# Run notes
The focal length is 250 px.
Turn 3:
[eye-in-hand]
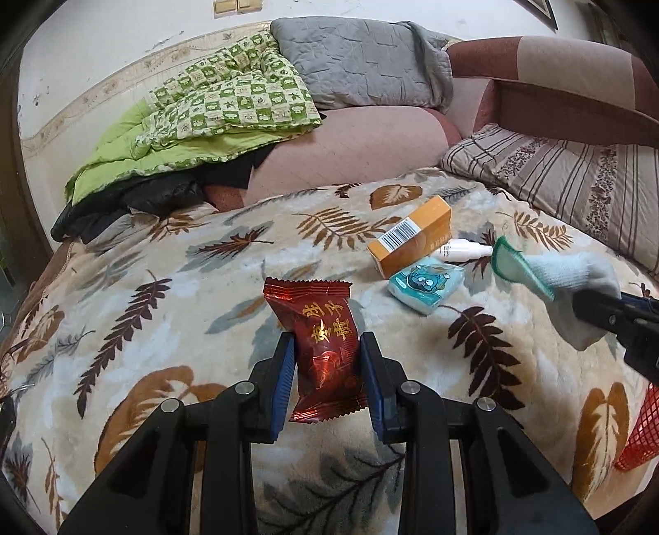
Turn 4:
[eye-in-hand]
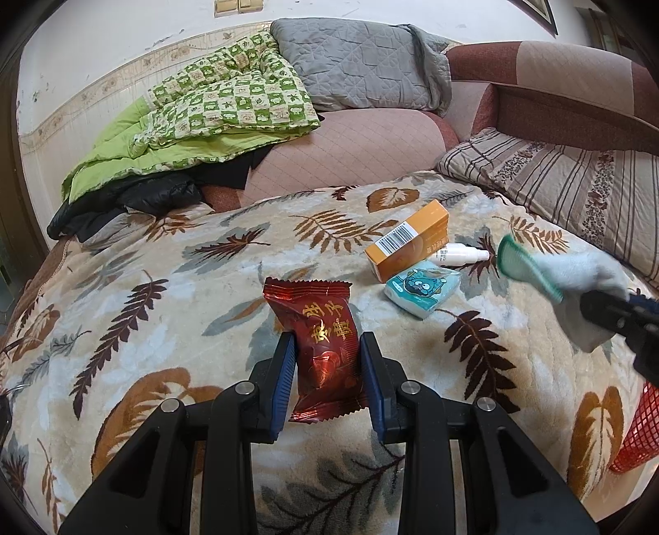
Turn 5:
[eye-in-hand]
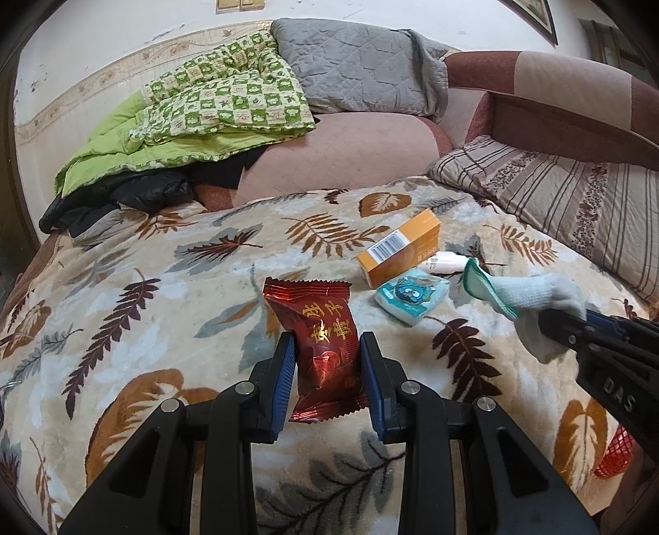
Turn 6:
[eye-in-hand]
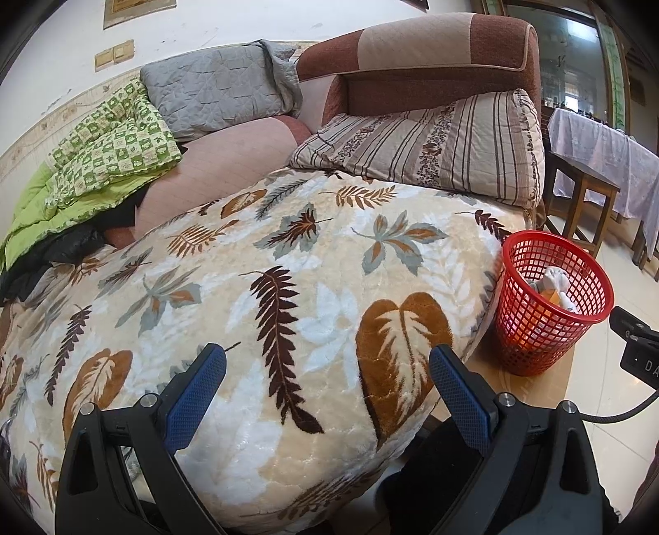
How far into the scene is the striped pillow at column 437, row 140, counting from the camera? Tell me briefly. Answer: Around 20.9 inches.
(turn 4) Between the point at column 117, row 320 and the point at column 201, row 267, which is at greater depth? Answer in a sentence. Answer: The point at column 201, row 267 is further away.
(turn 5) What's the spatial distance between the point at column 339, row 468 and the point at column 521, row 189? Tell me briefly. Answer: roughly 26.2 inches
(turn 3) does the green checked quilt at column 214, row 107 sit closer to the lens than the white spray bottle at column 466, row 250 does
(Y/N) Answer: N
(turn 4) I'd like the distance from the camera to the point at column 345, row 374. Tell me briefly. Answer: Approximately 4.1 inches.
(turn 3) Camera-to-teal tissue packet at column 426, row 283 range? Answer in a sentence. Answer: The camera is 9.5 inches from the teal tissue packet at column 426, row 283.
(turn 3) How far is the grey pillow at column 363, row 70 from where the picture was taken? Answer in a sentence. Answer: It's roughly 23.2 inches from the lens.
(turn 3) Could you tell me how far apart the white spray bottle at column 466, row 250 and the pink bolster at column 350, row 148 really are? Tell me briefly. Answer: About 17.2 inches.
